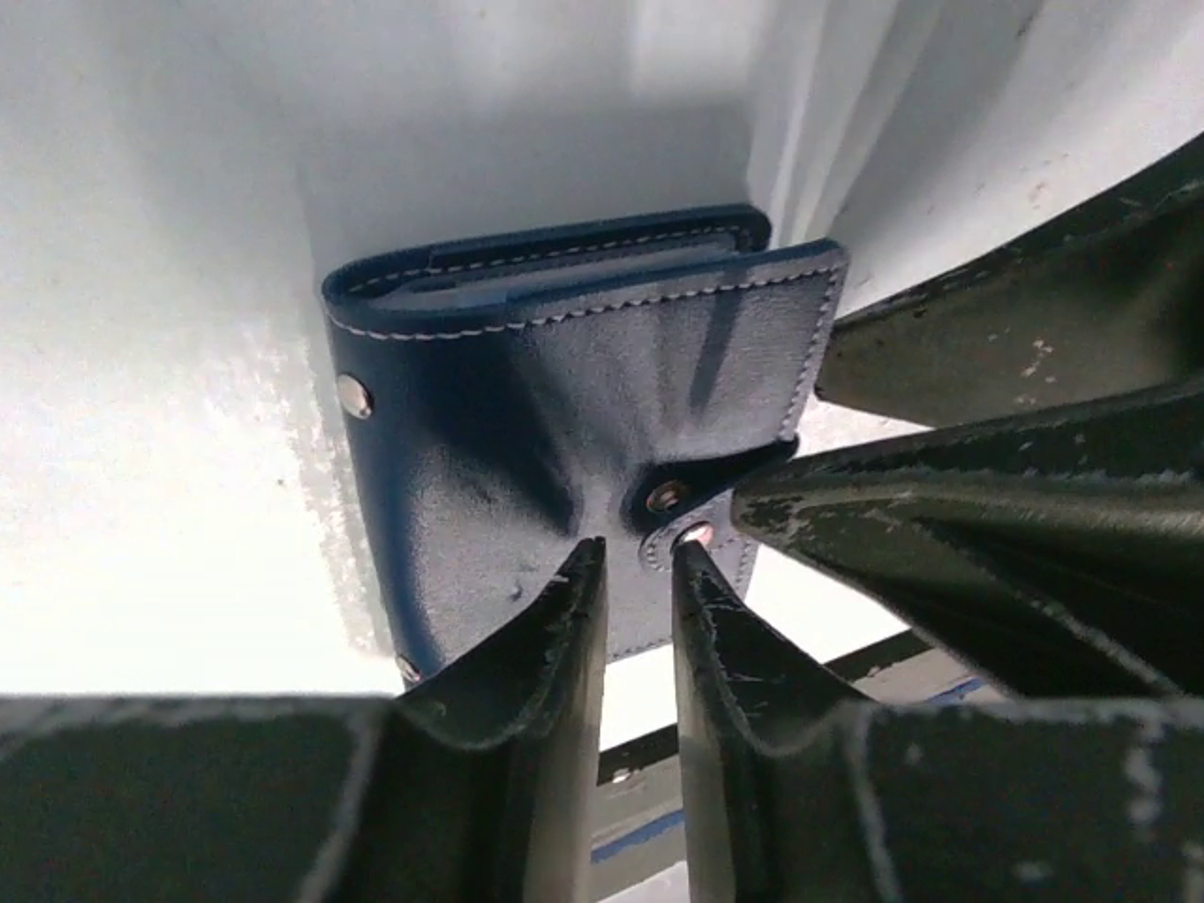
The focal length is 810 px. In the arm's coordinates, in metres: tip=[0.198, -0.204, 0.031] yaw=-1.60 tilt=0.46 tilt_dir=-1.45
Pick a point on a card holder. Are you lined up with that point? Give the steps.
Card holder: at (578, 362)
Where the gripper would land: (622, 529)
Gap right in the picture ≈ -0.007 m
Gap up in the picture ≈ 0.045 m
Picture right, in the arm's axes = (cos(yaw), sin(yaw)) = (cos(-1.60), sin(-1.60)) = (-0.029, -1.000)
Picture up, in the arm's axes = (-sin(yaw), cos(yaw)) = (1.000, -0.029)
Move = gap right × picture right + gap up × picture up = -0.007 × (-0.029, -1.000) + 0.045 × (1.000, -0.029) = (0.045, 0.006) m
Target = tip + move = (0.198, -0.204) + (0.045, 0.006) = (0.243, -0.198) m
Length of the move = √(0.045² + 0.006²) = 0.045 m
Lined up (within 0.02 m)? 0.045 ≥ 0.02, so no
